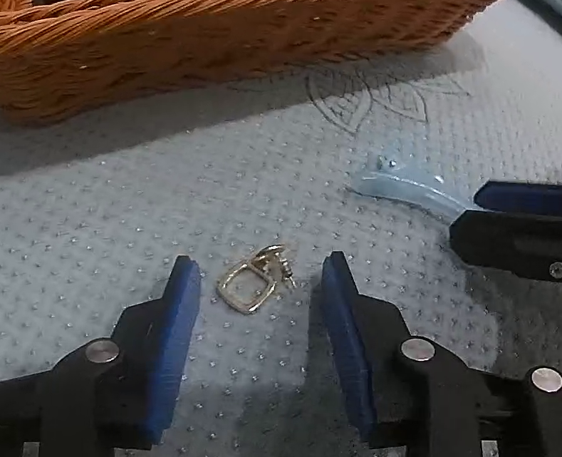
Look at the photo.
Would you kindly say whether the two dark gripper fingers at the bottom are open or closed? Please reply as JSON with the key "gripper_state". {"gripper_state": "open"}
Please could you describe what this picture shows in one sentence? Dark gripper fingers are positioned on either side of a small gold-coloured metal item on a pale grey textured surface, with a woven brown basket at the top and a light blue translucent item to the right.
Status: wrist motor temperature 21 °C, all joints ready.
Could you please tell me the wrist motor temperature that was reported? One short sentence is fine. The wrist motor temperature is 21 °C.
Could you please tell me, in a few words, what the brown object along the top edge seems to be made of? Woven wicker or rattan
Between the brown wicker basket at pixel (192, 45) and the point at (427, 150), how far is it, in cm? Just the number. 10.0
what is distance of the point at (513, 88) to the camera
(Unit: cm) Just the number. 21.4
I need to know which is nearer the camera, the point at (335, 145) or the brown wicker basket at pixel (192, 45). brown wicker basket at pixel (192, 45)
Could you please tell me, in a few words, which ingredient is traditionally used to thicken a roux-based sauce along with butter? Wheat flour
